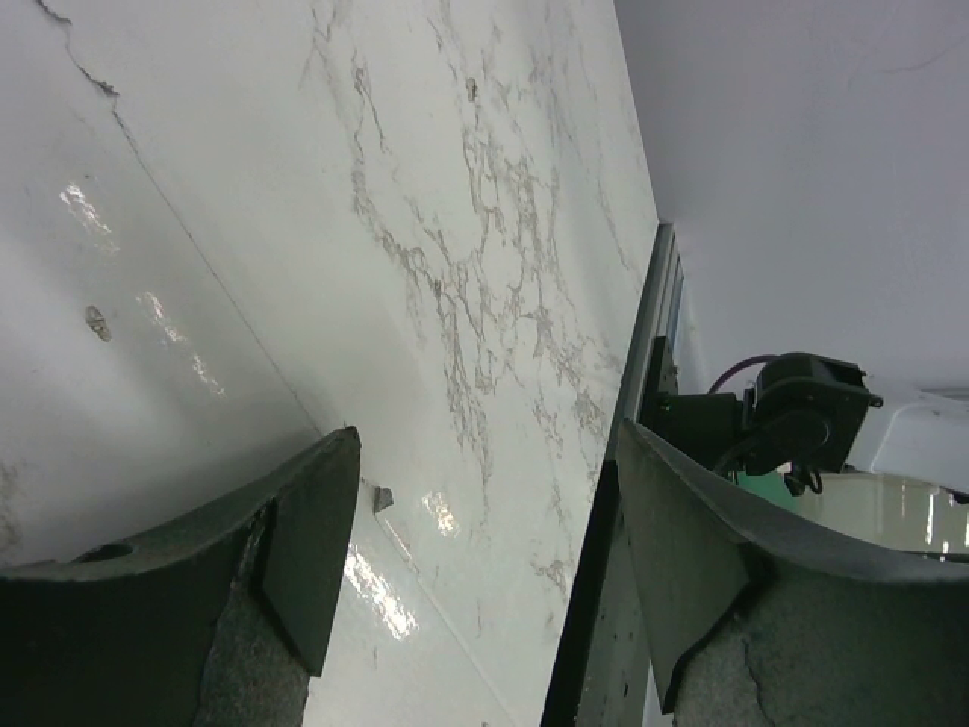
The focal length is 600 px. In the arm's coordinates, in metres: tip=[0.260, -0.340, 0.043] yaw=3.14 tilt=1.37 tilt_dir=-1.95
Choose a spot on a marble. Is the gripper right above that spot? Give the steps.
Marble: at (405, 185)
Where the gripper would land: (368, 449)
Gap right in the picture ≈ 0.008 m
Gap up in the picture ≈ 0.087 m
Picture right, in the arm's axes = (cos(yaw), sin(yaw)) = (cos(3.14), sin(3.14)) = (-1.000, 0.002)
Picture up, in the arm's axes = (-sin(yaw), cos(yaw)) = (-0.002, -1.000)
Move = gap right × picture right + gap up × picture up = 0.008 × (-1.000, 0.002) + 0.087 × (-0.002, -1.000) = (-0.008, -0.087) m
Goal = tip + move = (0.260, -0.340) + (-0.008, -0.087) = (0.252, -0.427) m
Distance to move = √((-0.008)² + (-0.087)²) = 0.087 m
Lined up (within 0.02 m)? 0.087 ≥ 0.02, so no
